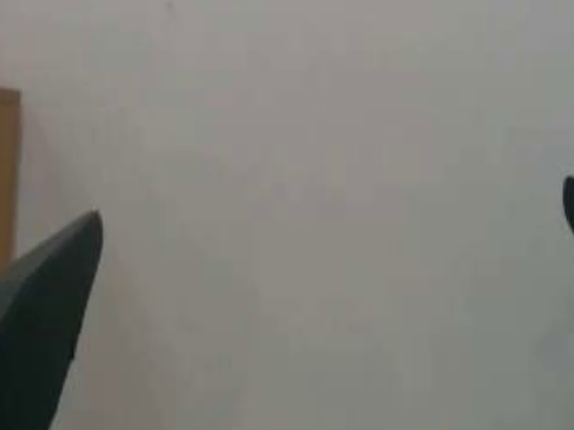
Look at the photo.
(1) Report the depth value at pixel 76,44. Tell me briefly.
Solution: Roughly 27.9 in.
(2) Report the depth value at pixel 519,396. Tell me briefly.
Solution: Roughly 28.9 in.
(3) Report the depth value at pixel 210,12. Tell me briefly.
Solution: Roughly 27.6 in.
